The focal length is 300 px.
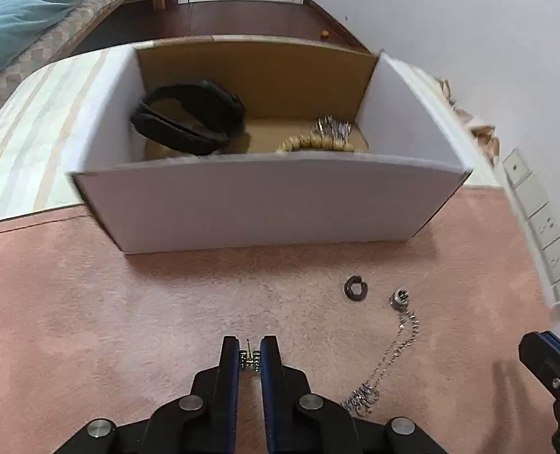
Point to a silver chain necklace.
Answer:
[396, 350]

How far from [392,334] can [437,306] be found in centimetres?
4.0

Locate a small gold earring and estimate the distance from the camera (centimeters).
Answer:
(249, 361), 13.0 centimeters

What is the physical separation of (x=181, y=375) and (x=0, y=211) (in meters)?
0.189

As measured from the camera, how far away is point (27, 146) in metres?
0.189

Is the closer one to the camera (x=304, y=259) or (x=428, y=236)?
(x=304, y=259)

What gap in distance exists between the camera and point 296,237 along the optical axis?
0.527ft

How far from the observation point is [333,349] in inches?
5.52

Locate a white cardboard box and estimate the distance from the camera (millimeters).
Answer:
[270,200], 128 millimeters

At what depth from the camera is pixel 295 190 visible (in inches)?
4.91

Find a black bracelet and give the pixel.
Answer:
(192, 120)

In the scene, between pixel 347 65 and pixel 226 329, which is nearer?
pixel 226 329

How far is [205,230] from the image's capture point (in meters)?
0.141

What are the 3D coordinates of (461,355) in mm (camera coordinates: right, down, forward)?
(116, 74, 147)

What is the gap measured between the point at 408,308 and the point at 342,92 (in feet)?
0.532

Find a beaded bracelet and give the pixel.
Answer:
(313, 144)

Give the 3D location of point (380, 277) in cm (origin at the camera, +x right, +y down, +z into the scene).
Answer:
(6.0, 2.8, 16.6)

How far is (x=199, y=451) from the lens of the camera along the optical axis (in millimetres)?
53

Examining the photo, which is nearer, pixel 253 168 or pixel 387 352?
pixel 253 168

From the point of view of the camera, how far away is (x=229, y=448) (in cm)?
5.6

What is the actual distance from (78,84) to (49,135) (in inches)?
3.59

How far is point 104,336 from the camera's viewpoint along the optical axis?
12.4cm
